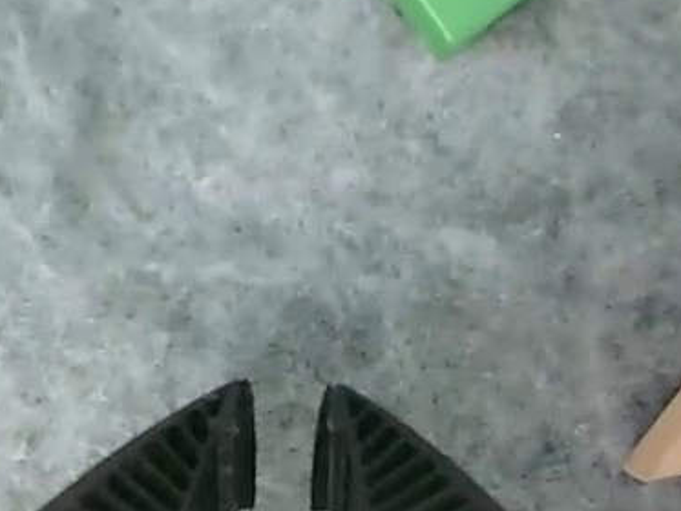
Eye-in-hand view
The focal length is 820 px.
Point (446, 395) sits 13.9 centimeters from the camera.
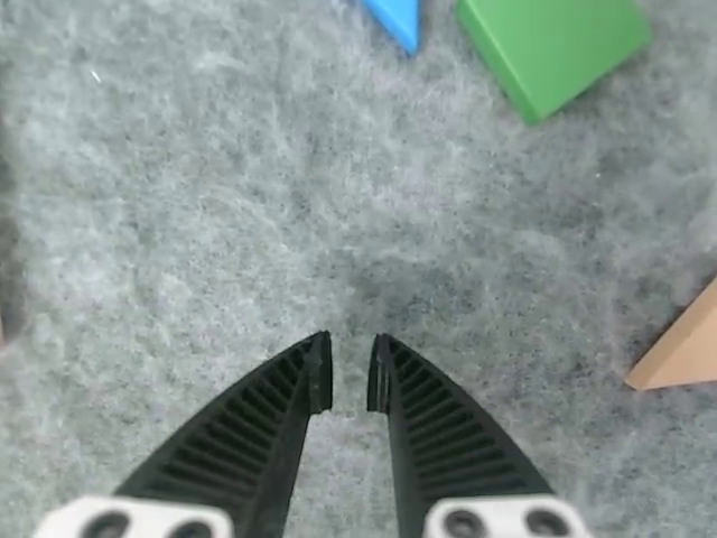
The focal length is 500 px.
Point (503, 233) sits 13.6 centimeters from the camera.
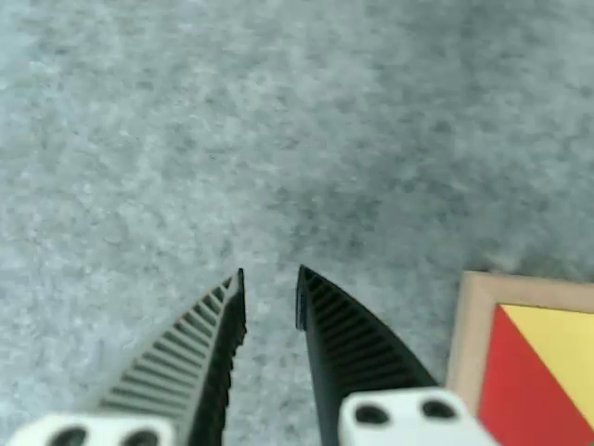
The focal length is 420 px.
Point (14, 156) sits 16.0 centimeters from the camera.
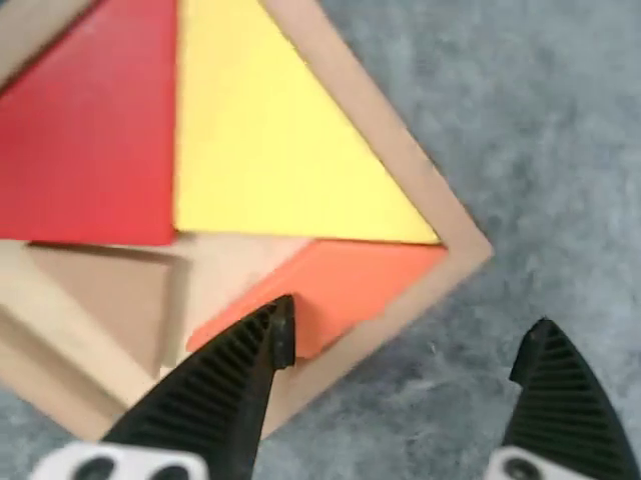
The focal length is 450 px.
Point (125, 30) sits 9.7 centimeters from the camera.
